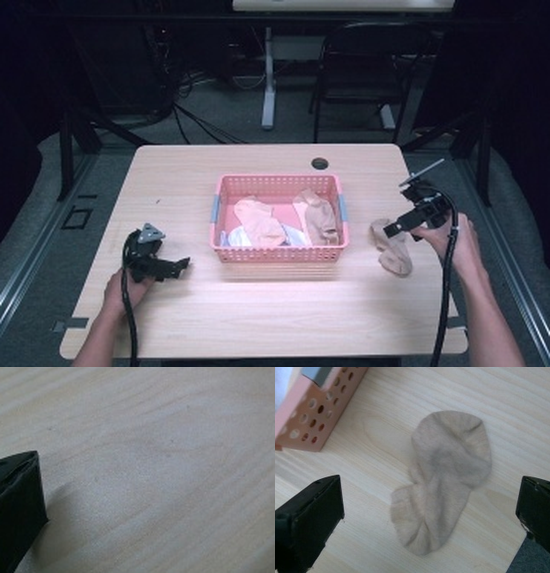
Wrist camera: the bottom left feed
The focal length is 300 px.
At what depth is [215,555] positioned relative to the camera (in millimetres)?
98

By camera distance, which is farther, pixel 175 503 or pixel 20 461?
pixel 175 503

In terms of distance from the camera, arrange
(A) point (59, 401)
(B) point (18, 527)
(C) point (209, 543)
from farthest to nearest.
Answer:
(A) point (59, 401)
(C) point (209, 543)
(B) point (18, 527)

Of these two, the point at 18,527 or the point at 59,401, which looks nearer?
the point at 18,527

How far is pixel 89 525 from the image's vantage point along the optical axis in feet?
0.342

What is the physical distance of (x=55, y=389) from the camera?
12.5 centimetres

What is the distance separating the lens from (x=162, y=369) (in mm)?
126

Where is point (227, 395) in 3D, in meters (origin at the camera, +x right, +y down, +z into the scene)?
(0.038, -0.031, 0.120)

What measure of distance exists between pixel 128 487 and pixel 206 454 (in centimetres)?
3.2

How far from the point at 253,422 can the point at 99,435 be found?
0.200 ft

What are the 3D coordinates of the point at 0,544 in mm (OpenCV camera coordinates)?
(-31, 17, 72)

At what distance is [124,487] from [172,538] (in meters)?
0.024

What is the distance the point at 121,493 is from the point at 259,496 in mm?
49

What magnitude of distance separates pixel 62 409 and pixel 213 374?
65mm

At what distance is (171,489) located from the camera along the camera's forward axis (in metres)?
0.107

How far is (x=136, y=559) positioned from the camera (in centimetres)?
9.9

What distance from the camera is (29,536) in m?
0.084

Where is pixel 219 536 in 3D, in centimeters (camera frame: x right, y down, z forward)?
(2.8, 2.2, 10.0)

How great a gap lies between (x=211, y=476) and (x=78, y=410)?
0.058m

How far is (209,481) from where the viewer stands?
10.7 centimetres

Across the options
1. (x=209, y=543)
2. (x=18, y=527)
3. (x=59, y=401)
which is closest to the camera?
(x=18, y=527)

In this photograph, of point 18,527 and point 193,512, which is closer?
point 18,527

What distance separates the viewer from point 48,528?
0.105m
